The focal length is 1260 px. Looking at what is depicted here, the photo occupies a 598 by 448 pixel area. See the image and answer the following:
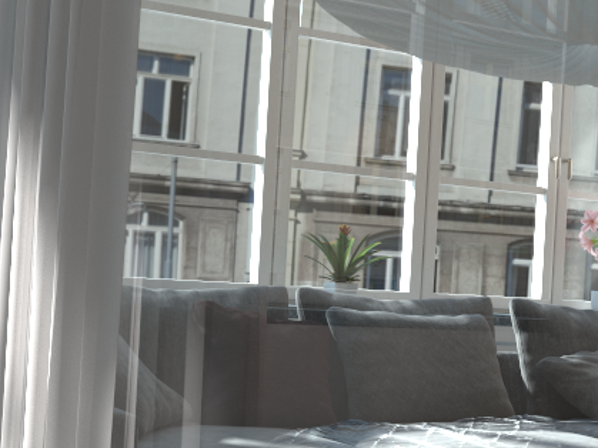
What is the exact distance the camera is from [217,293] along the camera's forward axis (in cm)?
180

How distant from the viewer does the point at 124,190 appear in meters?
1.96

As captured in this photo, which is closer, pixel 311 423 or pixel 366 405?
pixel 366 405

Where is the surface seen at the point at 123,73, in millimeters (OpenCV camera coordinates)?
(-260, -225, 1959)

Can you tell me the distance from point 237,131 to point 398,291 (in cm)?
51

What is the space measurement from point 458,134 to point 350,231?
0.24 m

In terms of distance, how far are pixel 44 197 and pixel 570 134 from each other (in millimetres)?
1279

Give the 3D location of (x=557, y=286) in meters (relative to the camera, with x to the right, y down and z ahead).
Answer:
(0.23, 0.05, 1.09)

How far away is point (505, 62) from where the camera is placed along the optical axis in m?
1.19

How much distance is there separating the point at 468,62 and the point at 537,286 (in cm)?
26

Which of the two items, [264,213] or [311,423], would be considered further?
[264,213]

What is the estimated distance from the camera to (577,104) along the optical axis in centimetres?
108

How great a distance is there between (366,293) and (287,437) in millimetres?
260

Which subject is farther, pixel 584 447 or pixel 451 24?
pixel 451 24

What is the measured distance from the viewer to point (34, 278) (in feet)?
7.20

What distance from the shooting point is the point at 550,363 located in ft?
3.58

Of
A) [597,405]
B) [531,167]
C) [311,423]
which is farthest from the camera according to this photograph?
[311,423]

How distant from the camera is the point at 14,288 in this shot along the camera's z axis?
7.68 feet

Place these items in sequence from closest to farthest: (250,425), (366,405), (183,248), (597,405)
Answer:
(597,405), (366,405), (250,425), (183,248)

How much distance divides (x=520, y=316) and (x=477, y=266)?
0.29 ft

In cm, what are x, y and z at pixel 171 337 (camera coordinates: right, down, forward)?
(-19, 17, 196)

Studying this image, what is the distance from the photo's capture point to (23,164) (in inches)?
92.4

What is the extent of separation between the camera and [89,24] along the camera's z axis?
1970 mm
